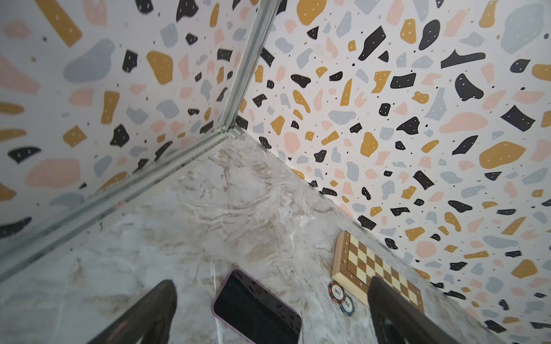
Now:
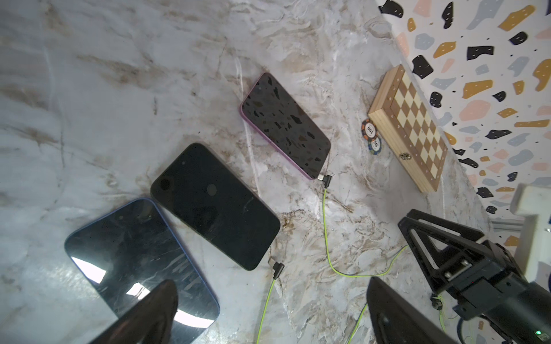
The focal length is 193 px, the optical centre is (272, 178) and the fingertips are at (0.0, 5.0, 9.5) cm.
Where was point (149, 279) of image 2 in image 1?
out of view
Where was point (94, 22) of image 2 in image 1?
[107, 269]
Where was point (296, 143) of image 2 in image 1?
[266, 329]
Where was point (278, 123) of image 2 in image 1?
[248, 313]
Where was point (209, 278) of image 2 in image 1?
out of view
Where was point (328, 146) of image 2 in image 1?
[299, 323]
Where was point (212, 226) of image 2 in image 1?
out of view
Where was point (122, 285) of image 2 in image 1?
out of view
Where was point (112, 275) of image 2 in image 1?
out of view
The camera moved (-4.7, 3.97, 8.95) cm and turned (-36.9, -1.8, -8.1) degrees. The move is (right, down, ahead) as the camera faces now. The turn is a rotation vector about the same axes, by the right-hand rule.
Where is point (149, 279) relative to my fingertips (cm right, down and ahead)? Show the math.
In image 1: out of view, so can't triangulate
Estimated depth ≈ 18.1 cm
Right of the camera ≈ -11.4 cm
Down from the camera ≈ 8.8 cm
From the fingertips = (right, down, depth) − fingertips = (-11.4, 8.8, 18.1) − (0.0, 5.0, 9.5) = (-11.4, 3.8, 8.6) cm
Between the fingers? no
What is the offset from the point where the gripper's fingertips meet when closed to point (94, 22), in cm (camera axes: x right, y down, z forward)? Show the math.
In image 1: (107, 269)
Lens distortion: small, but non-square pixels can throw off triangulation
Estimated depth ≈ 17.7 cm
Right of the camera ≈ -16.2 cm
Down from the camera ≈ -13.5 cm
From the fingertips = (right, down, depth) − fingertips = (-16.2, -13.5, 17.7) − (0.0, 5.0, 9.5) = (-16.2, -18.5, 8.2) cm
Between the fingers? no
